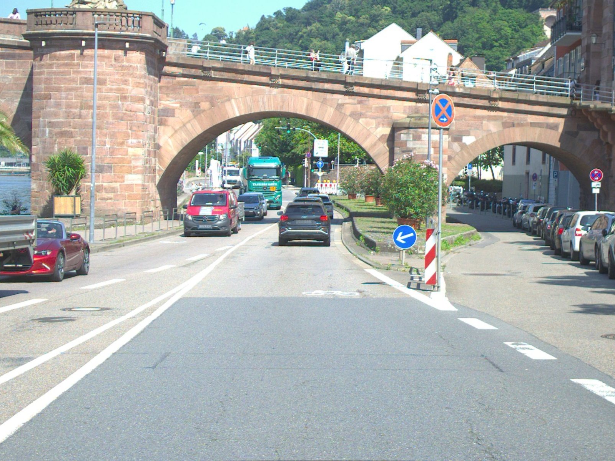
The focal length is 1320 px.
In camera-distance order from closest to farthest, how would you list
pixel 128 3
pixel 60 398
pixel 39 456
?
pixel 39 456, pixel 60 398, pixel 128 3

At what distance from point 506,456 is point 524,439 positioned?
533mm

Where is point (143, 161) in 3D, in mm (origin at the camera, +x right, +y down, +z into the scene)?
(-7555, -3138, 60803)

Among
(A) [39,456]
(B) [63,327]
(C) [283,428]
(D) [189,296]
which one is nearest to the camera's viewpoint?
(A) [39,456]

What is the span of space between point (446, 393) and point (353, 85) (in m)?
54.7

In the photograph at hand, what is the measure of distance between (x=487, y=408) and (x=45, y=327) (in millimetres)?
8053

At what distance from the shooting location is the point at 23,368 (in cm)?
1232

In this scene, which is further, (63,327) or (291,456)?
(63,327)

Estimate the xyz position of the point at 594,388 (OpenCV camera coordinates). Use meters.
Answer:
(2.43, 1.33, 11.13)

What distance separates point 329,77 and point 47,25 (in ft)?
45.0

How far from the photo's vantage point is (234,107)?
214 feet

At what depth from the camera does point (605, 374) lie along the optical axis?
11.9 m

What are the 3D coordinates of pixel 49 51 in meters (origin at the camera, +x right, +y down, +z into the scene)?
(-11.97, -8.26, 61.05)

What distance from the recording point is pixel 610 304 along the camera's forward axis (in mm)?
20523

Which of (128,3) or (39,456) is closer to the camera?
(39,456)

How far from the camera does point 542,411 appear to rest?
32.2 feet

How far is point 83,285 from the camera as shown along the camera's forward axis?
24817mm

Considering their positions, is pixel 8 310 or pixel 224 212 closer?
pixel 8 310

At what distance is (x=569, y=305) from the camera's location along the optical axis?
2048 centimetres

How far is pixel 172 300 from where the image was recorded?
20713mm

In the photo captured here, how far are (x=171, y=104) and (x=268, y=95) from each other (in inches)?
191

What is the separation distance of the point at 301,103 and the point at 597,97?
1646 cm

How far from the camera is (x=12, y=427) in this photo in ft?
29.9
